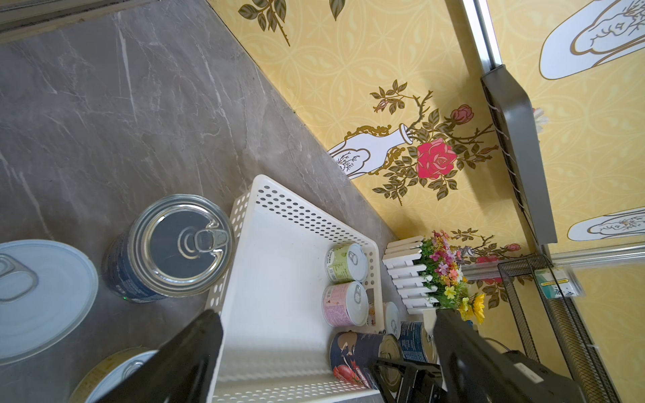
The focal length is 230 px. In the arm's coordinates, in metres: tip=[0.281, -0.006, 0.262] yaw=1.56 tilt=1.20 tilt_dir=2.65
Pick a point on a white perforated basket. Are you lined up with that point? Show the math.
White perforated basket: at (289, 195)
Spot straight below the gripper: (143, 326)
Gap right in the picture ≈ 0.136 m
Gap up in the picture ≈ 0.182 m
Picture right, in the arm's axes = (cos(yaw), sin(yaw)) = (cos(1.56), sin(1.56)) = (0.011, 1.000)
Picture up, in the arm's axes = (-sin(yaw), cos(yaw)) = (-1.000, 0.011)
Move = gap right × picture right + gap up × picture up = 0.136 × (0.011, 1.000) + 0.182 × (-1.000, 0.011) = (-0.181, 0.138) m
Goal = tip + move = (0.281, -0.006) + (-0.181, 0.138) = (0.100, 0.132) m
Distance to move = √((-0.181)² + 0.138²) = 0.228 m
Lined up (within 0.02 m)? 0.228 ≥ 0.02, so no
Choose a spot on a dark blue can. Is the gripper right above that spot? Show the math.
Dark blue can: at (168, 247)
Spot straight below the gripper: (143, 326)
Gap right in the picture ≈ -0.026 m (measured in the arm's xy plane; from this camera angle, the point appears right of the landing spot)
Gap up in the picture ≈ 0.055 m
Picture right, in the arm's axes = (cos(yaw), sin(yaw)) = (cos(1.56), sin(1.56)) = (0.011, 1.000)
Picture up, in the arm's axes = (-sin(yaw), cos(yaw)) = (-1.000, 0.011)
Move = gap right × picture right + gap up × picture up = -0.026 × (0.011, 1.000) + 0.055 × (-1.000, 0.011) = (-0.055, -0.025) m
Goal = tip + move = (0.281, -0.006) + (-0.055, -0.025) = (0.226, -0.031) m
Distance to move = √((-0.055)² + (-0.025)²) = 0.060 m
Lined up (within 0.02 m)? 0.060 ≥ 0.02, so no
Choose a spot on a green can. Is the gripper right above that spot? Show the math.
Green can: at (344, 263)
Spot straight below the gripper: (143, 326)
Gap right in the picture ≈ 0.303 m
Gap up in the picture ≈ 0.106 m
Picture right, in the arm's axes = (cos(yaw), sin(yaw)) = (cos(1.56), sin(1.56)) = (0.011, 1.000)
Picture up, in the arm's axes = (-sin(yaw), cos(yaw)) = (-1.000, 0.011)
Move = gap right × picture right + gap up × picture up = 0.303 × (0.011, 1.000) + 0.106 × (-1.000, 0.011) = (-0.103, 0.304) m
Goal = tip + move = (0.281, -0.006) + (-0.103, 0.304) = (0.178, 0.298) m
Distance to move = √((-0.103)² + 0.304²) = 0.321 m
Lined up (within 0.02 m)? 0.321 ≥ 0.02, so no
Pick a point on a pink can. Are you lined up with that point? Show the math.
Pink can: at (344, 303)
Spot straight below the gripper: (143, 326)
Gap right in the picture ≈ 0.296 m
Gap up in the picture ≈ 0.034 m
Picture right, in the arm's axes = (cos(yaw), sin(yaw)) = (cos(1.56), sin(1.56)) = (0.011, 1.000)
Picture up, in the arm's axes = (-sin(yaw), cos(yaw)) = (-1.000, 0.011)
Move = gap right × picture right + gap up × picture up = 0.296 × (0.011, 1.000) + 0.034 × (-1.000, 0.011) = (-0.031, 0.296) m
Goal = tip + move = (0.281, -0.006) + (-0.031, 0.296) = (0.250, 0.290) m
Distance to move = √((-0.031)² + 0.296²) = 0.298 m
Lined up (within 0.02 m)? 0.298 ≥ 0.02, so no
